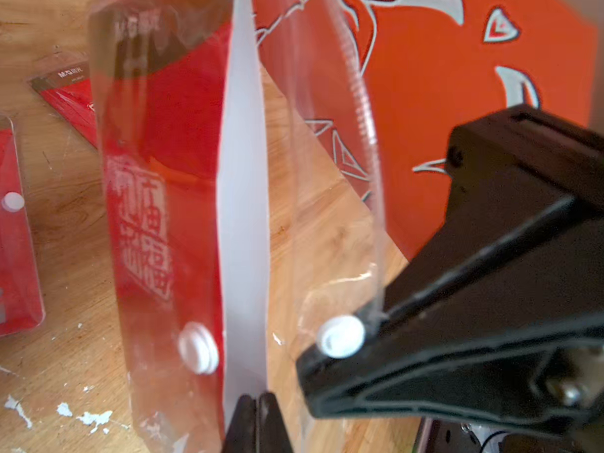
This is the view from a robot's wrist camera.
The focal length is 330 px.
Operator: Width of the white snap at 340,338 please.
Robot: About 1.2 centimetres.
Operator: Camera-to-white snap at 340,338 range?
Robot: About 8.4 centimetres.
